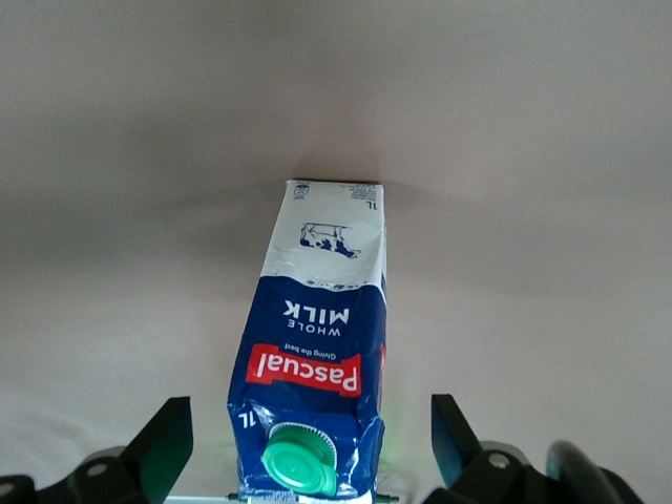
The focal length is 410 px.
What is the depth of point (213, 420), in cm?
55.3
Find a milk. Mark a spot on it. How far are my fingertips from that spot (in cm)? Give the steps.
Where the fingertips would meet: at (311, 401), depth ≈ 16.4 cm
Milk: at (320, 327), depth ≈ 21.6 cm
Forward = object depth - fingertip depth = 21.6 - 16.4 = 5.2 cm
Right of the fingertips ≈ 0.1 cm
Down from the fingertips ≈ -2.1 cm
Total distance = sqrt(forward^2 + right^2 + down^2) = sqrt(5.2^2 + 0.1^2 + (-2.1)^2) = 5.6 cm
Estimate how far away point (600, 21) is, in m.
0.244
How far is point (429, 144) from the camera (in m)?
0.298
